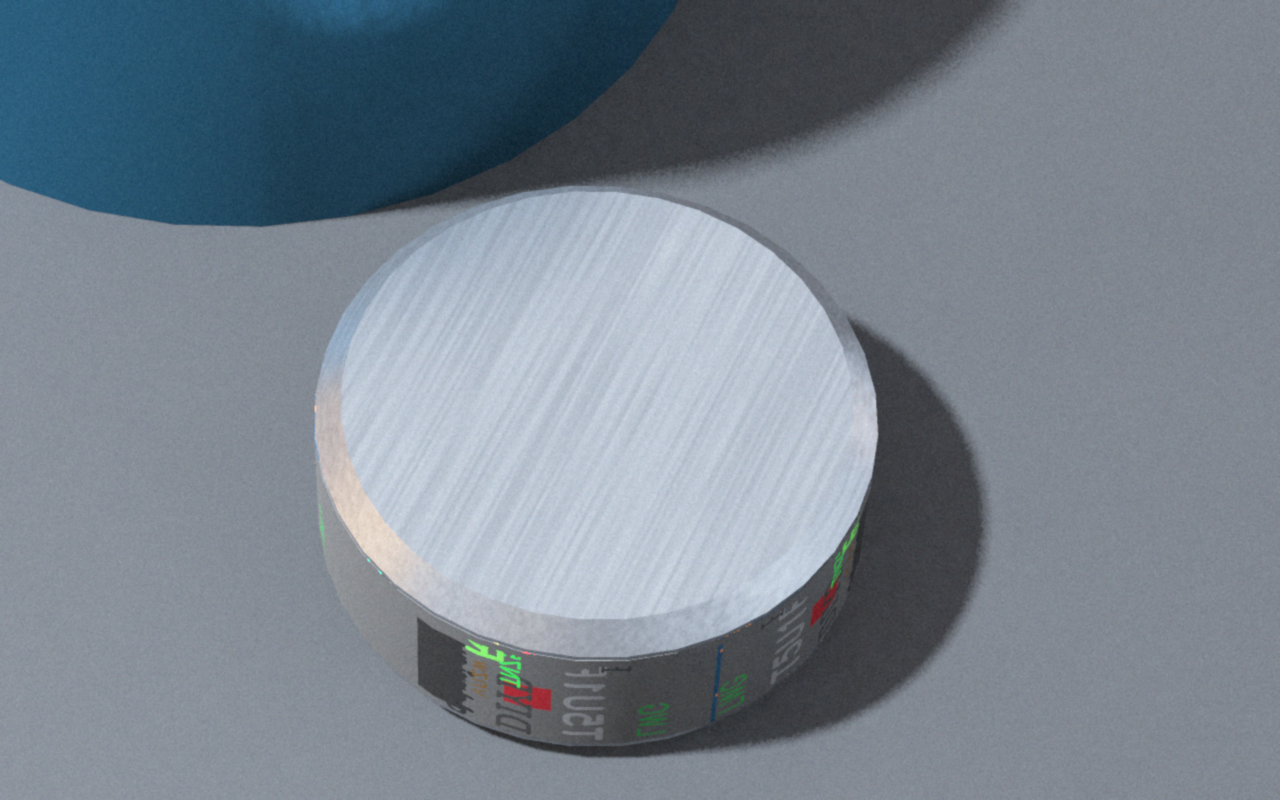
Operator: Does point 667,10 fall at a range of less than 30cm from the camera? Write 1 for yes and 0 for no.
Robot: 0
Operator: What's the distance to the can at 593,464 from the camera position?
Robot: Measured from the camera, the can at 593,464 is 62.5cm away.
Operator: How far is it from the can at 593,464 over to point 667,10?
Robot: The straight-line distance between the can at 593,464 and point 667,10 is 11.7cm.
